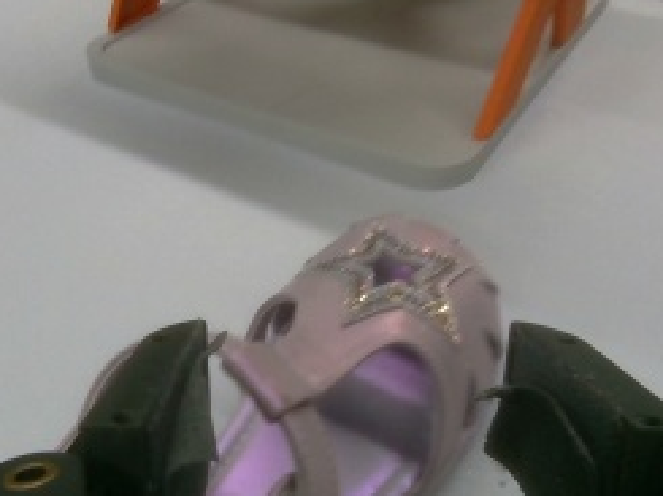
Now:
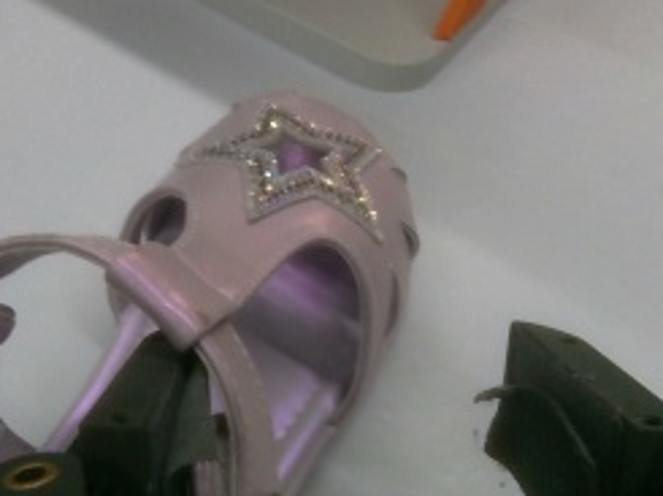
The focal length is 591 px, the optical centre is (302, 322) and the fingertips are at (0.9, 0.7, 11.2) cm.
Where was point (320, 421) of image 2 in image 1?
[398, 495]
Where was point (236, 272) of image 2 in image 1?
[324, 366]
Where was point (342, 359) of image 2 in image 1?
[422, 443]
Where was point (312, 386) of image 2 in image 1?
[394, 465]
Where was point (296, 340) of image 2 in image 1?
[382, 427]
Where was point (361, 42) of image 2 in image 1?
[410, 152]
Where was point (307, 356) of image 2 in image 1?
[392, 441]
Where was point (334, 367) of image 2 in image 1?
[417, 451]
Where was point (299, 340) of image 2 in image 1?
[385, 427]
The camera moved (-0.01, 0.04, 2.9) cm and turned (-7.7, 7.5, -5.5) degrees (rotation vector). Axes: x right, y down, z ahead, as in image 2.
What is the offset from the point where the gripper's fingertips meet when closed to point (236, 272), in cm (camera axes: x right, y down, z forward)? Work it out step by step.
Same point in image 1: (324, 366)
Lens distortion: small
Corrected for the turn = (324, 366) rotated by (7.7, -7.5, 5.5) degrees = (246, 285)
Parallax in y = 285 - 272 = 13 px
Pixels from centre = 285 - 322 = -37 px
Depth = (focal length * move down - pixels from centre * move ahead) / parallax = (591 * 0.04 - (-37) * 2.9) / 13 = (23.64 - (-107.3)) / 13 = 130.94 / 13 = 10.1 cm
Right of the camera = (x - centre x) * depth / focal length = (236 - 302) * 10.1 / 591 = -1.1 cm
Down from the camera = (y - centre y) * depth / focal length = (272 - 322) * 10.1 / 591 = -0.9 cm
Offset = (right, down, depth) - fingertips = (-1.1, -0.9, 10.1) - (0.9, 0.7, 11.2) = (-2.0, -1.6, -1.1) cm
If I closed now, would that point be between the fingertips? maybe
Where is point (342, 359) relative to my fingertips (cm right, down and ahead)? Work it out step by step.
Same point in image 1: (422, 443)
Lens distortion: small
Corrected for the turn = (422, 443) rotated by (7.7, -7.5, 5.5) degrees = (334, 368)
Parallax in y = 368 - 359 = 9 px, too small to triangulate
Estimated depth ≈ 15.0 cm
Right of the camera = (x - centre x) * depth / focal length = (342 - 302) * 15.0 / 591 = 1.0 cm
Down from the camera = (y - centre y) * depth / focal length = (359 - 322) * 15.0 / 591 = 0.9 cm
Offset = (right, down, depth) - fingertips = (1.0, 0.9, 15.0) - (0.9, 0.7, 11.2) = (0.1, 0.2, 3.8) cm
If I closed now, would that point be between the fingertips? no
